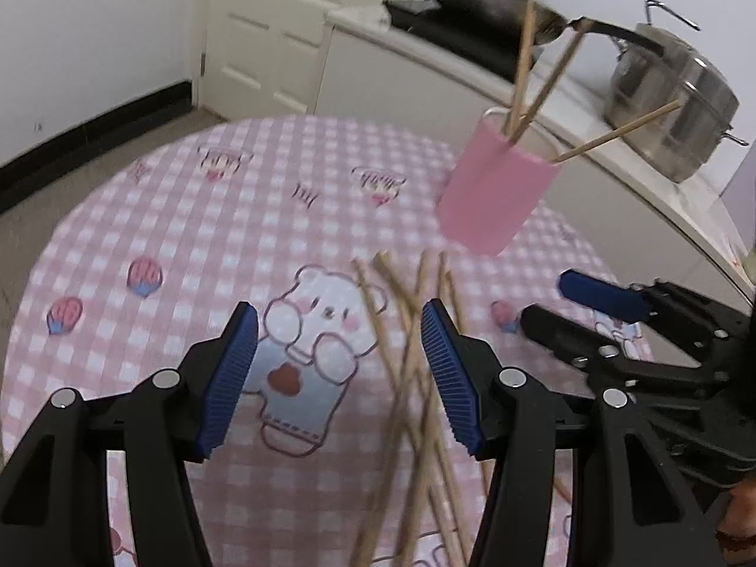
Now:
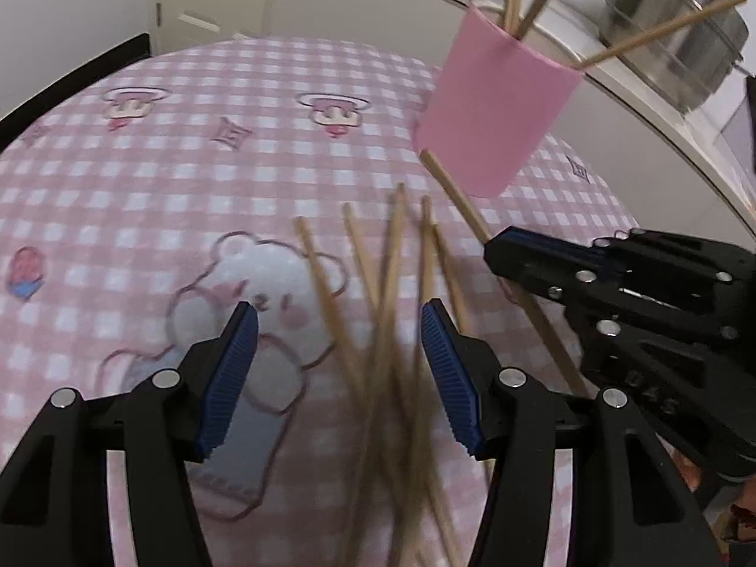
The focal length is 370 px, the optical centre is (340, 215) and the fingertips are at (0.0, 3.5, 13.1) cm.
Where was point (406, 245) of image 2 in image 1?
[428, 283]
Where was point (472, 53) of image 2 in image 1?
[482, 151]
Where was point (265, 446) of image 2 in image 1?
[329, 405]
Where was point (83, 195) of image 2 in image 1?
[190, 226]
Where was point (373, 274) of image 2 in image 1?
[405, 301]
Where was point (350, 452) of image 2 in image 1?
[386, 414]
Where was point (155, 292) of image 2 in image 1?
[253, 300]
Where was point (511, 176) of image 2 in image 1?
[508, 240]
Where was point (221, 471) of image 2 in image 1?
[297, 420]
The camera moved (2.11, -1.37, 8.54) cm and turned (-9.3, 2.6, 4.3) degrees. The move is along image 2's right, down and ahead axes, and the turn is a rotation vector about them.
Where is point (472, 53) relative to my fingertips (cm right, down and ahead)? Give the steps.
In image 1: (482, 151)
Lens distortion: too large to triangulate
Depth ≈ 18.2 cm
Right of the camera ≈ 7.3 cm
Down from the camera ≈ -9.0 cm
From the fingertips = (right, down, depth) − fingertips = (7.3, -9.0, 18.2) − (0.0, 3.5, 13.1) = (7.3, -12.5, 5.1) cm
Between the fingers? no
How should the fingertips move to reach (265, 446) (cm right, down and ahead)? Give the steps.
In image 1: (329, 405)
Lens distortion: too large to triangulate
Depth ≈ 12.4 cm
Right of the camera ≈ -3.0 cm
Down from the camera ≈ 9.2 cm
From the fingertips = (right, down, depth) − fingertips = (-3.0, 9.2, 12.4) − (0.0, 3.5, 13.1) = (-3.0, 5.7, -0.7) cm
Between the fingers? no
